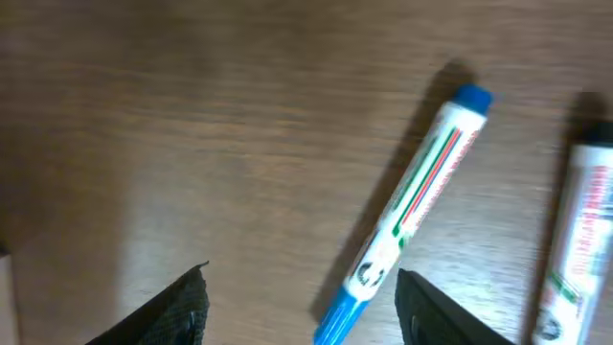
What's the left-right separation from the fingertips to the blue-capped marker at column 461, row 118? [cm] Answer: Just about 5.9 cm to the right.
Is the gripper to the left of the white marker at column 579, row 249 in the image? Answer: yep
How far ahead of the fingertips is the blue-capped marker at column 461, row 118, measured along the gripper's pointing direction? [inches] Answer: 1.7 in or so.
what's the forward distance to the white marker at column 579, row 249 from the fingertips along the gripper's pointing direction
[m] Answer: Still 0.027 m.
